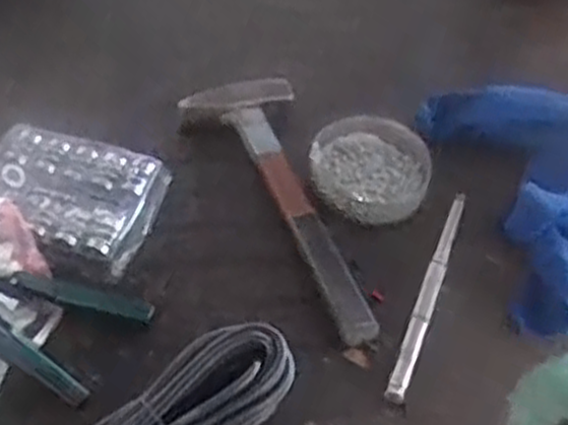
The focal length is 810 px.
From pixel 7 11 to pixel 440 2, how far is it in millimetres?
605

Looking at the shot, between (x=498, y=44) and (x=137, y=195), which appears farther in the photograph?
(x=498, y=44)

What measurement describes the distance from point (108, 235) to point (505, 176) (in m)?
0.459

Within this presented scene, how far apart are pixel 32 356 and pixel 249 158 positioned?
30.4cm

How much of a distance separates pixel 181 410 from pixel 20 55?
0.574 meters

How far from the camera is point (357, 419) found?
0.676 metres

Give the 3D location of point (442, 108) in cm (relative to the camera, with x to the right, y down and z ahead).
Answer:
(18.0, -11.9, 92.2)

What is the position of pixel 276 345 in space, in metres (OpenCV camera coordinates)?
(-0.006, 0.106, 0.648)

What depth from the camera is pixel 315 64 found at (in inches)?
41.17

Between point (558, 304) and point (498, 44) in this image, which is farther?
point (498, 44)

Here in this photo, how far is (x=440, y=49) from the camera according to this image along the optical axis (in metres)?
1.228

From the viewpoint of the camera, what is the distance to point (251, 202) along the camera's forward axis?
81.4cm

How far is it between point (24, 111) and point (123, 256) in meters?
0.272

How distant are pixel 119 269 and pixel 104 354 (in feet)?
0.274

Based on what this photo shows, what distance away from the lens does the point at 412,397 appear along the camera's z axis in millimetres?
677

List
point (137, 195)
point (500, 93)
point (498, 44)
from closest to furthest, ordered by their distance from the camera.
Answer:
point (137, 195), point (500, 93), point (498, 44)

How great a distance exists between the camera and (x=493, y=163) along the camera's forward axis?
3.060 feet

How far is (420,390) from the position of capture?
680mm

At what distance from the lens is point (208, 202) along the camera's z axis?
0.815 meters

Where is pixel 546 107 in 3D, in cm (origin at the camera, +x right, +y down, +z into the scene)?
(28.7, -11.6, 88.9)

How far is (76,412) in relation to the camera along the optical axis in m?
0.626

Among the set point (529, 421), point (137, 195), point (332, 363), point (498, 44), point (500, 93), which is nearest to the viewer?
point (529, 421)
